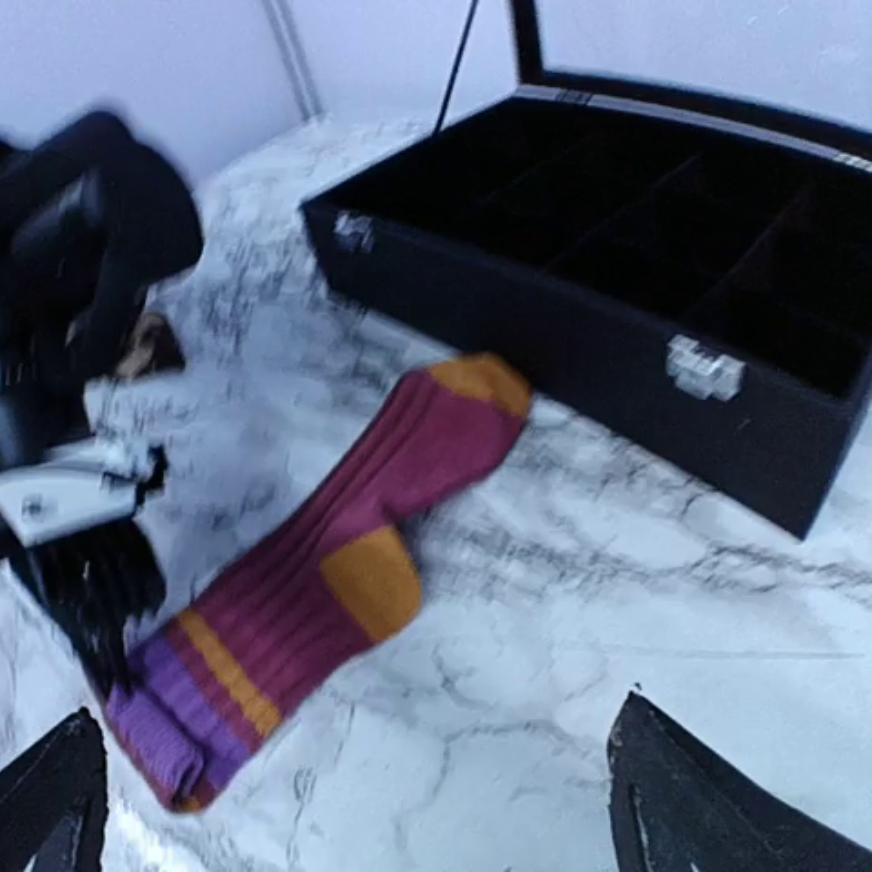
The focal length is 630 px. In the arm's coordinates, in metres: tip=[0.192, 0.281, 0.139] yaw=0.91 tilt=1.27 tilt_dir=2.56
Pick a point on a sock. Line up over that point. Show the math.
Sock: pixel (329, 585)
Where the gripper would land: (448, 849)
Offset right in the picture ≈ -0.040 m
Offset up in the picture ≈ 0.116 m
Picture right, in the arm's axes = (cos(yaw), sin(yaw)) = (cos(0.91), sin(0.91)) = (0.614, 0.790)
Picture up, in the arm's axes = (-sin(yaw), cos(yaw)) = (-0.790, 0.614)
Move = offset right × picture right + offset up × picture up = -0.040 × (0.614, 0.790) + 0.116 × (-0.790, 0.614) = (-0.116, 0.040) m
Goal = tip + move = (0.192, 0.281) + (-0.116, 0.040) = (0.076, 0.321) m
Length of the move = √((-0.116)² + 0.040²) = 0.123 m
Lined up to begin with (within 0.02 m)? 0.123 ≥ 0.02, so no
